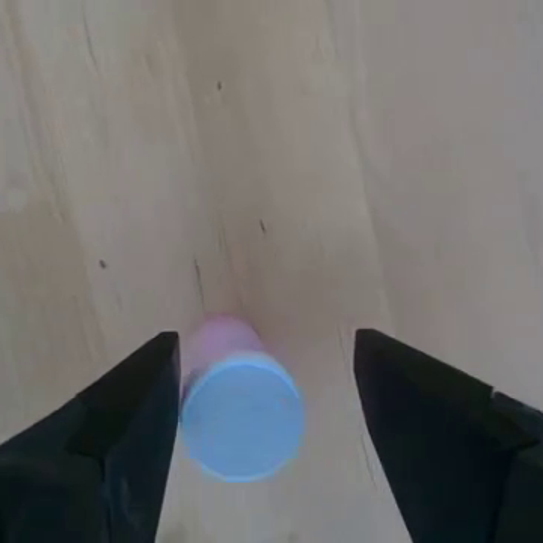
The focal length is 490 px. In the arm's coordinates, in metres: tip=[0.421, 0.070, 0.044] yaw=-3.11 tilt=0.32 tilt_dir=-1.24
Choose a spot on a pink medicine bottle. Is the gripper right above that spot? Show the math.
Pink medicine bottle: pixel (240, 406)
Going straight down, the gripper lands at: (272, 346)
Error right in the image ≈ -0.006 m
Error up in the image ≈ -0.011 m
Image right, in the arm's axes = (cos(yaw), sin(yaw)) = (cos(-3.11), sin(-3.11)) = (-1.000, -0.032)
Image up, in the arm's axes = (-sin(yaw), cos(yaw)) = (0.032, -1.000)
Move = error right × image right + error up × image up = -0.006 × (-1.000, -0.032) + (-0.011) × (0.032, -1.000) = (0.006, 0.011) m
Target = tip + move = (0.421, 0.070) + (0.006, 0.011) = (0.427, 0.081) m
Length of the move = √(0.006² + 0.011²) = 0.013 m
Lined up (within 0.02 m)? 0.013 < 0.02, so yes
